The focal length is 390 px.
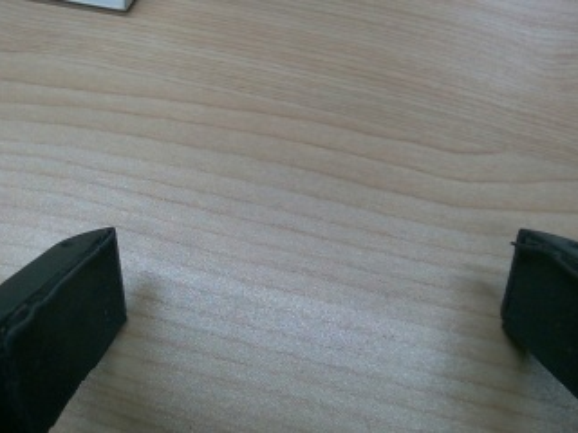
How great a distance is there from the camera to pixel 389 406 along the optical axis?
91 millimetres

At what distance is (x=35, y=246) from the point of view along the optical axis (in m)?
0.105

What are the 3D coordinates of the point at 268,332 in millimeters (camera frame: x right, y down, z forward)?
(-5, 29, 97)

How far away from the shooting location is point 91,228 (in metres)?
0.108

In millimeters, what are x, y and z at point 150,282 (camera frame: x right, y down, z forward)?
(-36, 17, 101)

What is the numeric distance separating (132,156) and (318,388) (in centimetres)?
8.4

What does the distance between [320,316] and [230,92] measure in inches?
3.03

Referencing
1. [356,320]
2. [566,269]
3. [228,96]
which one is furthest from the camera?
[228,96]

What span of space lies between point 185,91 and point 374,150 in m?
0.064

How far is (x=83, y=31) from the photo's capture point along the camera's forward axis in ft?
0.455

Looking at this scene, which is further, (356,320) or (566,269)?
(356,320)

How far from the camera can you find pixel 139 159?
11.7 cm

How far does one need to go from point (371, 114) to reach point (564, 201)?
0.201 feet

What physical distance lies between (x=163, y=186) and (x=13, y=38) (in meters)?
0.086

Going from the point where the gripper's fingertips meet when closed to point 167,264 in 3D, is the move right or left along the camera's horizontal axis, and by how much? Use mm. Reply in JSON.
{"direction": "left", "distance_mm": 38}

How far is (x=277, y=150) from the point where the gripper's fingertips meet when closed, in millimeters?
29

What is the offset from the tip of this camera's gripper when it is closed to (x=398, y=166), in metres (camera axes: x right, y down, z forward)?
(0.027, -0.021, 0.005)

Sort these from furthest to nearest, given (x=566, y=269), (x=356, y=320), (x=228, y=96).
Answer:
(x=228, y=96)
(x=356, y=320)
(x=566, y=269)

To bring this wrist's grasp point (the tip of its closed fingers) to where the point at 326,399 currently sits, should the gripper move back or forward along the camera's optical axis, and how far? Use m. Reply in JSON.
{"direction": "back", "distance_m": 0.022}

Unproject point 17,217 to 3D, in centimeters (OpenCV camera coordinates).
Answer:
(-7.7, 0.0, 10.8)

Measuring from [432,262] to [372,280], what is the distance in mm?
17

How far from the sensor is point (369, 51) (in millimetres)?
137

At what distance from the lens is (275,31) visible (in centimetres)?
14.0

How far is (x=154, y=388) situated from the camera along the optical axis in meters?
0.091

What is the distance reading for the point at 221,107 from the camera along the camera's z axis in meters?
0.126

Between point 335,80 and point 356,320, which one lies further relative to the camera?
point 335,80
